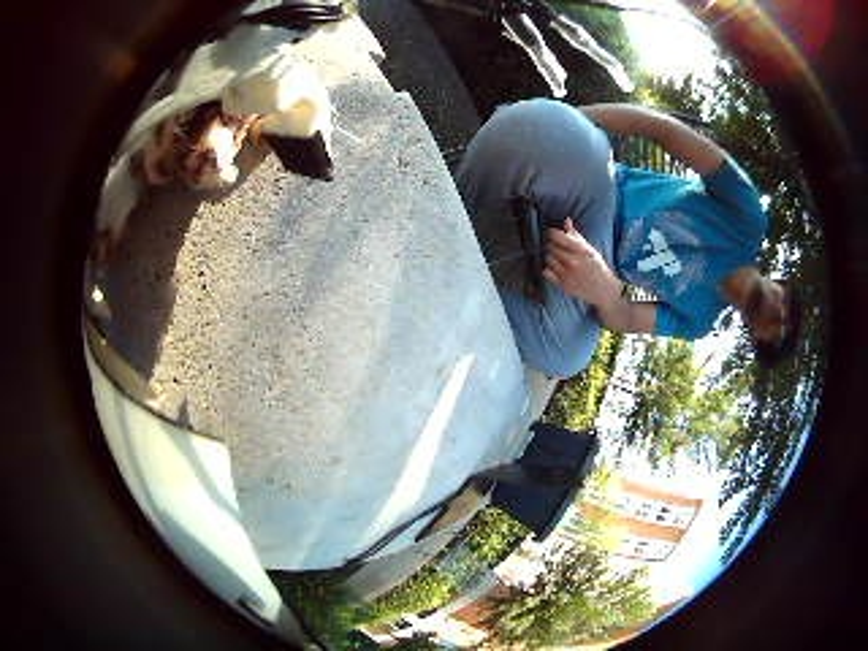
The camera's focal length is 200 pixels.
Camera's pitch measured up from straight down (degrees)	48°
